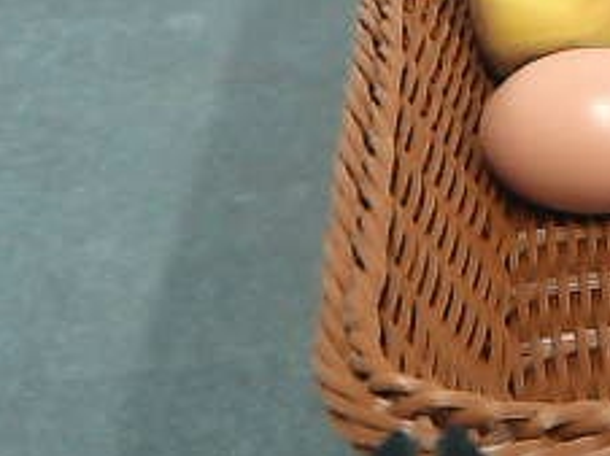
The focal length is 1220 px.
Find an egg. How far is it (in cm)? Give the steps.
Location: (589, 130)
Edge pixels: (595, 49), (595, 211)
Size in pixels = 211 - 49 = 162 px
Real size ≈ 4.2 cm
Distance from the camera = focal length * real size / size in pixels = 1220 * 4.2 / 162 = 31.6 cm
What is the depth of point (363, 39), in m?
0.318
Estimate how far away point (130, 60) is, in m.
0.460
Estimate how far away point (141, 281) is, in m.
0.345
